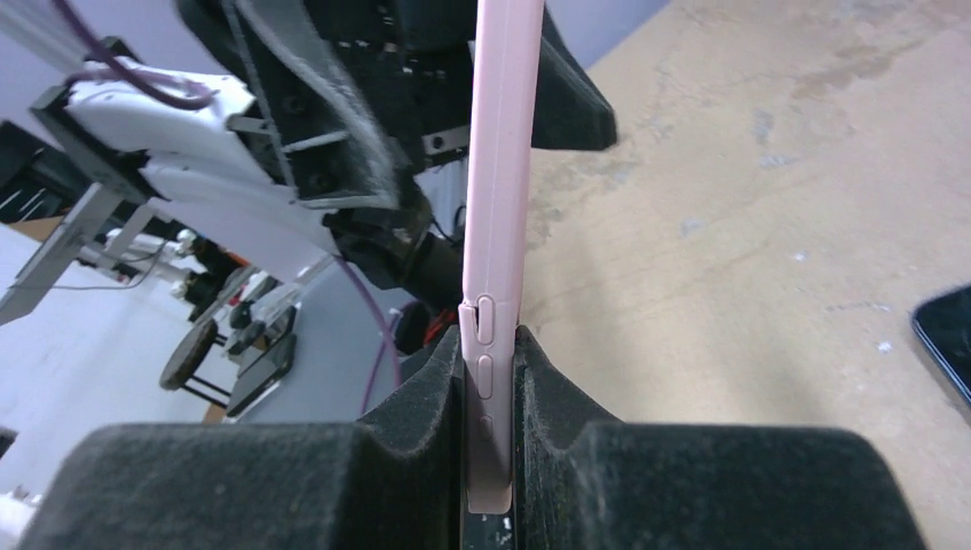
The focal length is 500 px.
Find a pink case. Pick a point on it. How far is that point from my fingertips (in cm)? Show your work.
Where the fingertips would meet: at (489, 334), depth ≈ 15.0 cm
Pink case: at (490, 320), depth ≈ 10.8 cm
Ahead = object depth - fingertip depth = 10.8 - 15.0 = -4.2 cm
Right of the fingertips ≈ 0.1 cm
Down from the fingertips ≈ -0.7 cm
Distance = √(ahead² + right² + down²) = √((-4.2)² + 0.1² + (-0.7)²) = 4.3 cm
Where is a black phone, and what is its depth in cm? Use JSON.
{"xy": [941, 317], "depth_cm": 21.5}
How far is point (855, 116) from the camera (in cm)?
31.3
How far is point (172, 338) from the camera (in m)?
2.666
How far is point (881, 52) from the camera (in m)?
0.325
